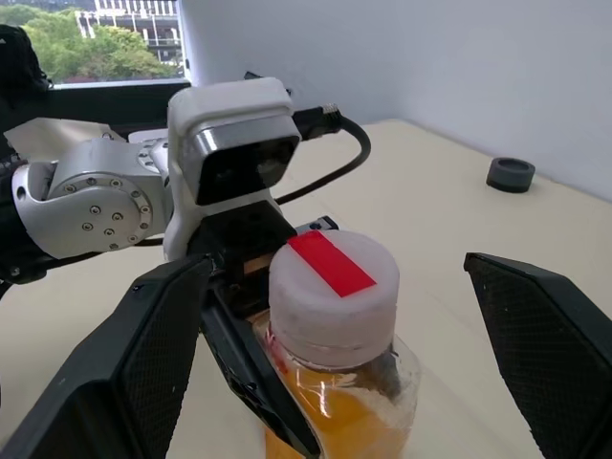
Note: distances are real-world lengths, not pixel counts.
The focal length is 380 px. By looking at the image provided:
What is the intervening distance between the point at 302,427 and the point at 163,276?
0.069 metres

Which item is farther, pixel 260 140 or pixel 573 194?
pixel 573 194

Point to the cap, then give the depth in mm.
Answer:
[333,295], 103 mm

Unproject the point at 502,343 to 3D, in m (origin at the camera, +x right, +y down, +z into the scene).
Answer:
(0.047, 0.026, 0.086)

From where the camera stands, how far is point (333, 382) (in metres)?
0.112

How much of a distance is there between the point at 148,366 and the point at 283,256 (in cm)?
6.9

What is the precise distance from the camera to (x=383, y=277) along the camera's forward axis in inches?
4.23

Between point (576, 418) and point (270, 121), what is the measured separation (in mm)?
118

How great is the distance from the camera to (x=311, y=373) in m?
0.113

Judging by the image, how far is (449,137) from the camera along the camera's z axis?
0.755 meters

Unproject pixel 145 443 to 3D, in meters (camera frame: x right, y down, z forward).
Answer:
(-0.026, 0.036, 0.064)

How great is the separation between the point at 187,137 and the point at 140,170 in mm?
86

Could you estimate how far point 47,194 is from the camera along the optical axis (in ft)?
0.637

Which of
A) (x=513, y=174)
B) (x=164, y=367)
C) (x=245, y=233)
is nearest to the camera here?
(x=164, y=367)

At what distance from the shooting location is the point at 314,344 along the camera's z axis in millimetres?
106

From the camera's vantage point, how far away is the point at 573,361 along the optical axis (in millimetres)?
65

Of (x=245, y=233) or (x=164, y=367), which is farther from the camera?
(x=245, y=233)

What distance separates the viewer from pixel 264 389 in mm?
118
